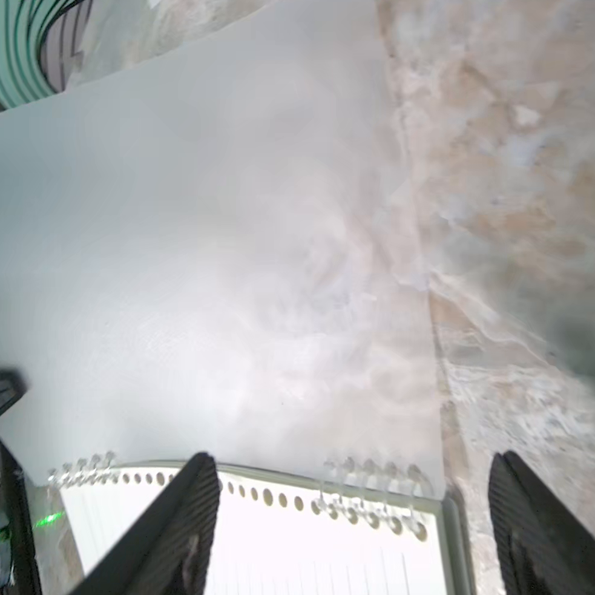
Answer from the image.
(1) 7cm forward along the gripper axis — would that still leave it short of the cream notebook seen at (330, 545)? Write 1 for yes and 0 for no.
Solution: 0
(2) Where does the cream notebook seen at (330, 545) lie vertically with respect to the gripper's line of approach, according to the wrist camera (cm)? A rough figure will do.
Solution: 8cm down
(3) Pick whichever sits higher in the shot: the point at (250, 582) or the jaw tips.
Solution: the jaw tips
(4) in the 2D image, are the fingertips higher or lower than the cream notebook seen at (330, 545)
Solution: higher
